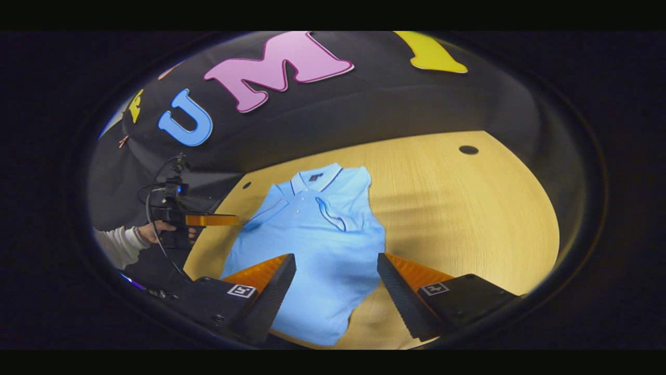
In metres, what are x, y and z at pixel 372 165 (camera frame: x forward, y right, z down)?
(0.439, 0.114, -0.112)

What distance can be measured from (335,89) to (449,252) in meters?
0.503

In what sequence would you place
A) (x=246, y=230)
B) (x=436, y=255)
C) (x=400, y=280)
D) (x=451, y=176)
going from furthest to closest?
(x=246, y=230), (x=451, y=176), (x=436, y=255), (x=400, y=280)

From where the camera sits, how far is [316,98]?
0.350 m

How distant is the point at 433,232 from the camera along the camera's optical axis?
0.244 metres

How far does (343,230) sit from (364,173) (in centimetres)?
19.1

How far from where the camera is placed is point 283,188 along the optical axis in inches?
20.35

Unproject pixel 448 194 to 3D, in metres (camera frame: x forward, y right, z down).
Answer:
(0.279, 0.259, -0.015)

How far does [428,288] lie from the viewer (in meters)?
0.064

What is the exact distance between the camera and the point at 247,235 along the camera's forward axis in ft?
1.370

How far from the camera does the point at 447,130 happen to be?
15.36 inches

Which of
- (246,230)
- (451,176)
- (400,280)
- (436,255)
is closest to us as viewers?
(400,280)

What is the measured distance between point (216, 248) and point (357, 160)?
2.055 ft

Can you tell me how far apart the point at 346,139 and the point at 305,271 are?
481 mm

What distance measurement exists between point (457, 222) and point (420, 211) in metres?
0.090

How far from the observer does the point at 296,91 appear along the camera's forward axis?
322 mm

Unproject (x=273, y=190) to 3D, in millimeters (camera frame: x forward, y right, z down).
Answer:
(533, -214, -39)

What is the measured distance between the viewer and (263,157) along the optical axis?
60.4cm

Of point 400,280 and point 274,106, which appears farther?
point 274,106

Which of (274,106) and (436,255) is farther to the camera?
(274,106)

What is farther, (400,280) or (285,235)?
(285,235)

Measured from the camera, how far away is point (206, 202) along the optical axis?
2.171 feet

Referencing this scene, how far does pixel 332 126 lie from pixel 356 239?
1.316ft
